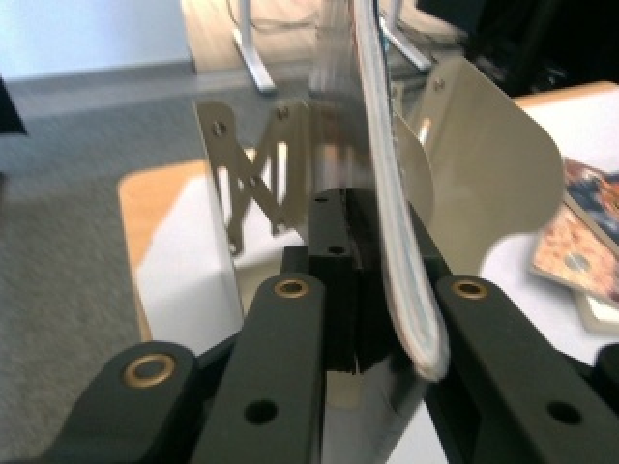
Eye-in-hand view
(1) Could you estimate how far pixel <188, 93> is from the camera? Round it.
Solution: 6 feet
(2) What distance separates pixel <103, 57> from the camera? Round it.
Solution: 5 feet
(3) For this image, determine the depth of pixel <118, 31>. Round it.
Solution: 5 feet
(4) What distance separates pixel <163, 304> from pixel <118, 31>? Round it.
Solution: 5 feet
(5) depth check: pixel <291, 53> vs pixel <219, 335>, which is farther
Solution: pixel <291, 53>
